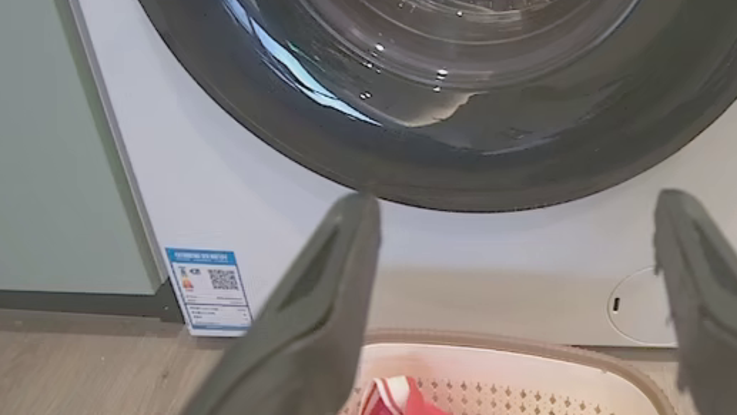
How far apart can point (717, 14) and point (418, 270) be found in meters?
0.373

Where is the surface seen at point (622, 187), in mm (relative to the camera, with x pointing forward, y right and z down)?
(590, 219, -15)

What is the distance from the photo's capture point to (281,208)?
26.94 inches

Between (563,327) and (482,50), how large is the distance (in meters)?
0.309

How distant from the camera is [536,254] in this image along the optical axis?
0.659m

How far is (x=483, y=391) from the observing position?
61.0 centimetres

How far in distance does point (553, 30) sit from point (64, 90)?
41.6cm

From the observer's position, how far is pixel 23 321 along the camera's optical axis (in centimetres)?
94.1

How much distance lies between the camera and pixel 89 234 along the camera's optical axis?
29.93 inches

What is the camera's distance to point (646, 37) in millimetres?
479

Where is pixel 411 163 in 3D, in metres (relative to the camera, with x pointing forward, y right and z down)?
(0.578, 0.035, -0.036)

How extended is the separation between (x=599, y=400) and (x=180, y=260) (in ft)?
1.391

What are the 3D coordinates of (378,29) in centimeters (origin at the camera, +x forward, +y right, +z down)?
(57.8, 0.8, -14.5)

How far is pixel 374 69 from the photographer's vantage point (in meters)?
0.579

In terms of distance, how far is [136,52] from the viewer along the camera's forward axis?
2.013ft

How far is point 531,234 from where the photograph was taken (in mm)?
644

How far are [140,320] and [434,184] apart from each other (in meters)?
0.469
